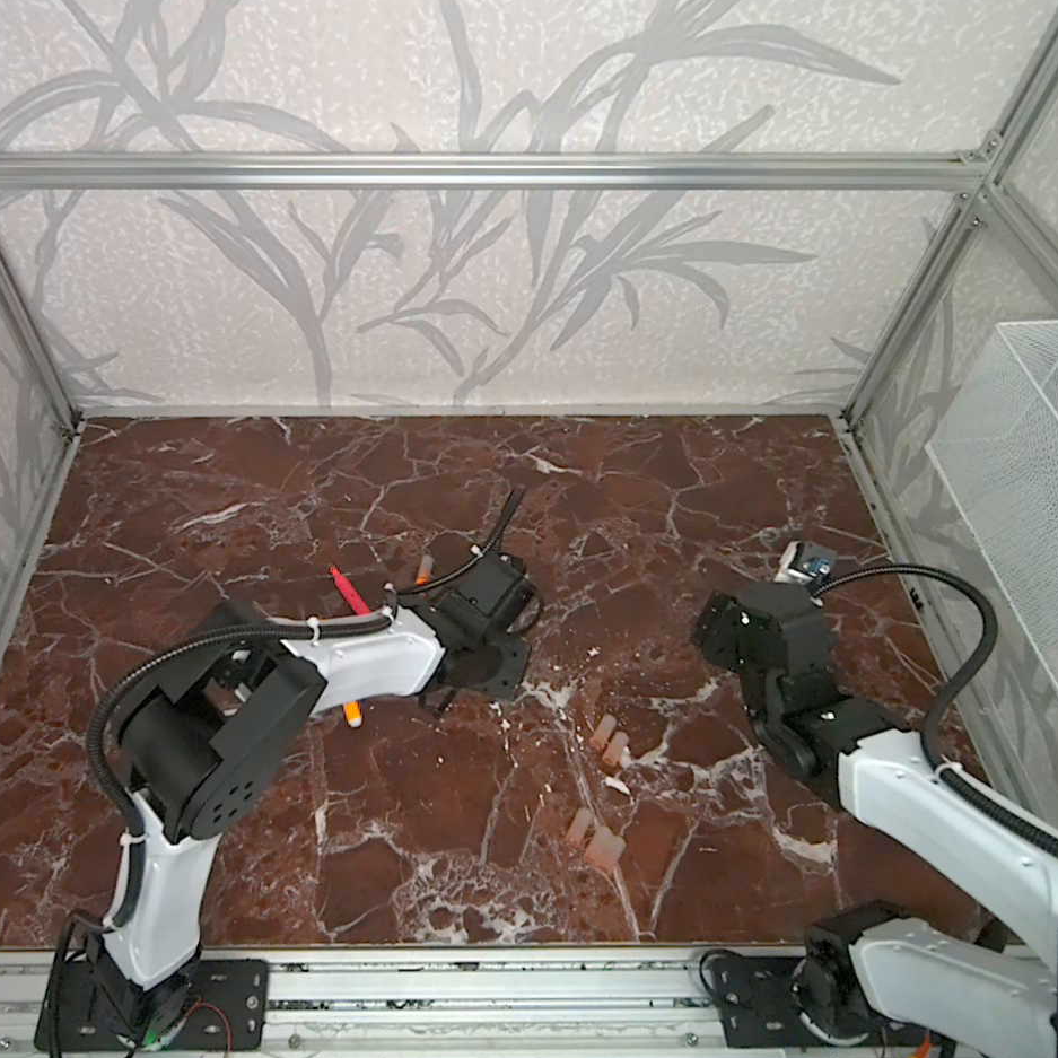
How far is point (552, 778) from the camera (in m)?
0.895
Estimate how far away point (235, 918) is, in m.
0.804
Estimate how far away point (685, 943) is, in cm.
79.2
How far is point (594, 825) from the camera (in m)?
0.857
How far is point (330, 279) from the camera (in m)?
1.108
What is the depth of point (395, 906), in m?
0.812
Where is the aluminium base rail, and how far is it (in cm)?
(239, 1037), 73.2 cm
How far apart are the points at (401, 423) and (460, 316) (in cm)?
18.2
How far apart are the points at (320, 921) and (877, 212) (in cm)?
103.6
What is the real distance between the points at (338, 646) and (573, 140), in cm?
68.1
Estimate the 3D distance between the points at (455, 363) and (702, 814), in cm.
67.7
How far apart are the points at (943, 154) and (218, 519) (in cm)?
99.3
